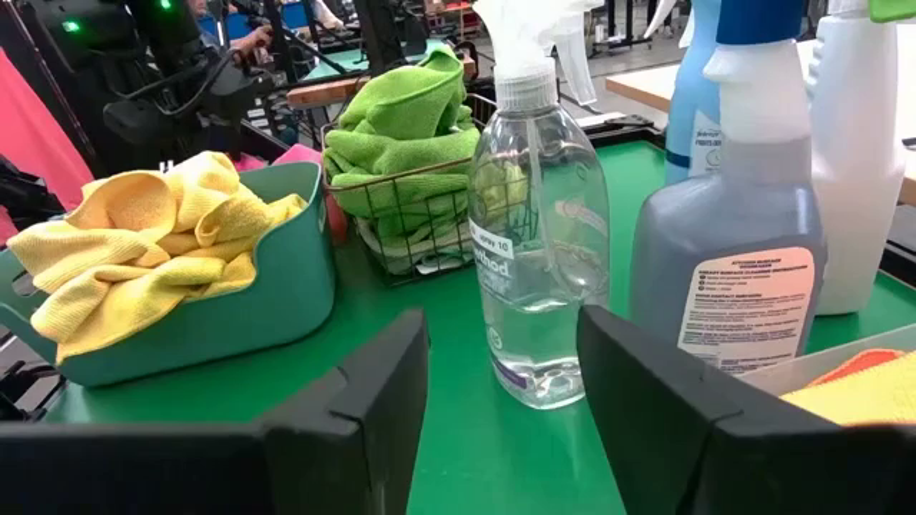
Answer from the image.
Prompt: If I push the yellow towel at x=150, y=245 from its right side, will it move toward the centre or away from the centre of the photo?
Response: away from the centre

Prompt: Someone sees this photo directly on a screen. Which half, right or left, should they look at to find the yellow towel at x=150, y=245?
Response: left

